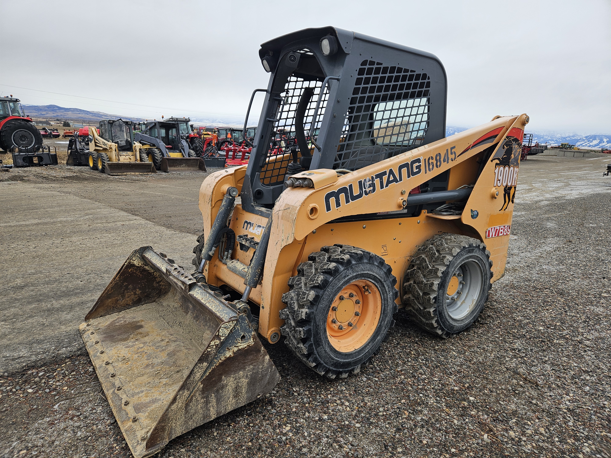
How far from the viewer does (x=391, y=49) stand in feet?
10.1

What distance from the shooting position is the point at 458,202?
3799 millimetres

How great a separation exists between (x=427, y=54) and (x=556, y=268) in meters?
4.12

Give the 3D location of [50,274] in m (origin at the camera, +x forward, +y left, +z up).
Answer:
(4.92, 3.27, -0.59)

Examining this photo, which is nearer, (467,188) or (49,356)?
(49,356)

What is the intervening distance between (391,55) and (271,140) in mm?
1288

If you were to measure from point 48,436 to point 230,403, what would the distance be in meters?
1.09

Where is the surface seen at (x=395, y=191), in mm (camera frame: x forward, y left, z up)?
(3018, -703, 293)

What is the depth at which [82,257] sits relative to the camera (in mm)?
5645

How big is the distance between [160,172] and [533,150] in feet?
121

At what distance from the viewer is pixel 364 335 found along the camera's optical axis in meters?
2.90

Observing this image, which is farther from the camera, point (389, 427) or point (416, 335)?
point (416, 335)

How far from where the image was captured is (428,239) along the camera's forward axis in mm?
3680

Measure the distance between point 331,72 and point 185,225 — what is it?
5907 millimetres

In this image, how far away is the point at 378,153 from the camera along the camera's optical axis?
10.5 feet

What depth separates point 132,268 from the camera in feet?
11.3

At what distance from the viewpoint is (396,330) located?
3625 mm

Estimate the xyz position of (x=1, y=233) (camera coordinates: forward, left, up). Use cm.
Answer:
(690, 545, -8)

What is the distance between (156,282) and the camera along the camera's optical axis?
3531 mm

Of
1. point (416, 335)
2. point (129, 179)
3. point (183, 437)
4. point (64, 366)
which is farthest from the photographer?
point (129, 179)

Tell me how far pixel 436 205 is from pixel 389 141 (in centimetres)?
87

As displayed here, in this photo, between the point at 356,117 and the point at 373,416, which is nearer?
the point at 373,416

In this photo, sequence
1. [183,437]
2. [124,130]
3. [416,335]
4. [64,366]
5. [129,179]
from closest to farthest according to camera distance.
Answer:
1. [183,437]
2. [64,366]
3. [416,335]
4. [129,179]
5. [124,130]
